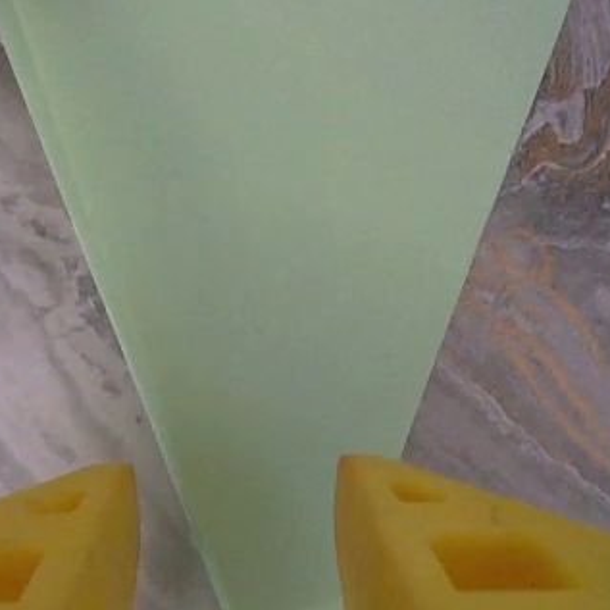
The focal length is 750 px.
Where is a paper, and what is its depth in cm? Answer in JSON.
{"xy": [326, 135], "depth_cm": 12.2}
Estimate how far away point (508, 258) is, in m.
0.120
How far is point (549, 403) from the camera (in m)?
0.117
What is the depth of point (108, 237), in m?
0.121
